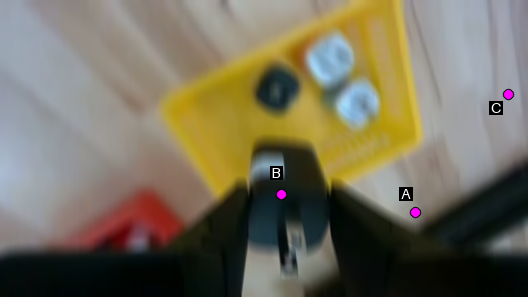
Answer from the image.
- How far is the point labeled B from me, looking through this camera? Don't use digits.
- Nine centimetres
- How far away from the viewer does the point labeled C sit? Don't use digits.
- Twenty-seven centimetres
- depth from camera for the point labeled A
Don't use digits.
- Thirty-one centimetres
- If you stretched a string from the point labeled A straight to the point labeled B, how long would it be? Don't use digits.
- Twenty-eight centimetres
